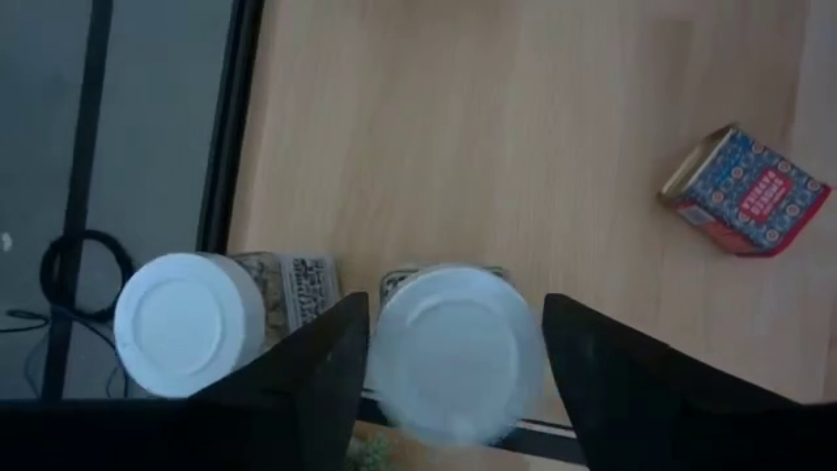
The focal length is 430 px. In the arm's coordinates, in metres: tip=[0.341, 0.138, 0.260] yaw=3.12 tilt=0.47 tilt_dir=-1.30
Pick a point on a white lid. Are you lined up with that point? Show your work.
White lid: pixel (190, 306)
Spot straight below the gripper: (460, 313)
Error right in the picture ≈ -0.080 m
Error up in the picture ≈ 0.001 m
Picture right, in the arm's axes = (cos(yaw), sin(yaw)) = (cos(3.12), sin(3.12)) = (-1.000, 0.022)
Picture up, in the arm's axes = (-sin(yaw), cos(yaw)) = (-0.022, -1.000)
Move = error right × picture right + error up × picture up = -0.080 × (-1.000, 0.022) + 0.001 × (-0.022, -1.000) = (0.080, -0.003) m
New position = tip + move = (0.341, 0.138) + (0.080, -0.003) = (0.421, 0.135) m
Length of the move = √(0.080² + (-0.003)²) = 0.080 m
Lined up (within 0.02 m)? 0.080 ≥ 0.02, so no
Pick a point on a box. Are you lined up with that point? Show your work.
Box: pixel (736, 190)
Spot straight below the gripper: (460, 313)
Error right in the picture ≈ 0.188 m
Error up in the picture ≈ 0.074 m
Picture right, in the arm's axes = (cos(yaw), sin(yaw)) = (cos(3.12), sin(3.12)) = (-1.000, 0.022)
Picture up, in the arm's axes = (-sin(yaw), cos(yaw)) = (-0.022, -1.000)
Move = error right × picture right + error up × picture up = 0.188 × (-1.000, 0.022) + 0.074 × (-0.022, -1.000) = (-0.190, -0.070) m
New position = tip + move = (0.341, 0.138) + (-0.190, -0.070) = (0.151, 0.068) m
Length of the move = √((-0.190)² + (-0.070)²) = 0.202 m
Lined up (within 0.02 m)? 0.202 ≥ 0.02, so no
